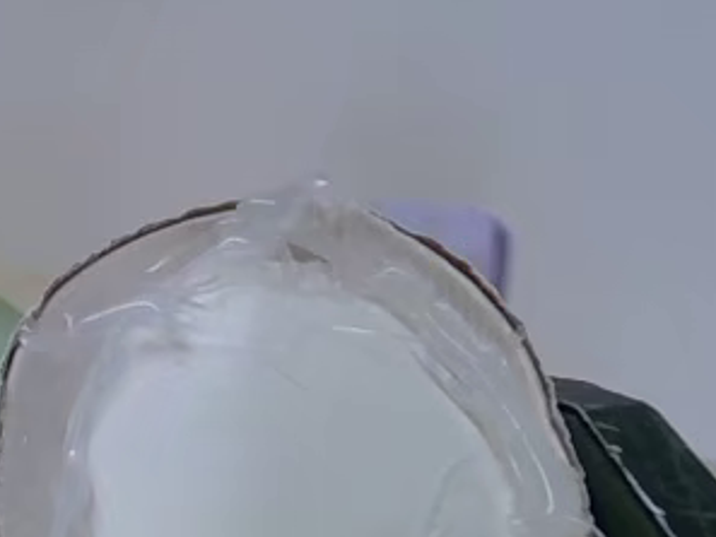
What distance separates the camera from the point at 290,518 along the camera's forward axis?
0.073 meters

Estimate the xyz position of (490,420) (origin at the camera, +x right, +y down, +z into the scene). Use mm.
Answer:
(10, 12, 77)

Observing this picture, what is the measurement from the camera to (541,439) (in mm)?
76

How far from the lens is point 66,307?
0.080m

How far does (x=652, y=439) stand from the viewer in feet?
0.253

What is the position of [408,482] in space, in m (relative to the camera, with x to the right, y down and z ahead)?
(0.004, 0.017, 0.075)

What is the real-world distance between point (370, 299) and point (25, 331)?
0.030 m

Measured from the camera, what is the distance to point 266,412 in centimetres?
7.9

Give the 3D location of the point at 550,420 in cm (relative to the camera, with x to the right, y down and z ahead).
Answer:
(1.5, 1.2, 7.6)

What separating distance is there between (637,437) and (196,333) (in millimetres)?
36

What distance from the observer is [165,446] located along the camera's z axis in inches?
2.95

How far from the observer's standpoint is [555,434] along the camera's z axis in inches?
2.98

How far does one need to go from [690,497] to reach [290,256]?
3.8 cm

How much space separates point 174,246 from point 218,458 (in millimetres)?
21

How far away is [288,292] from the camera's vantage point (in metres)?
0.085

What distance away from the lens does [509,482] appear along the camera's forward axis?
74 millimetres

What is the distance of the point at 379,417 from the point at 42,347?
1.11 inches

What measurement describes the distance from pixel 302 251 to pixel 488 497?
0.090 feet
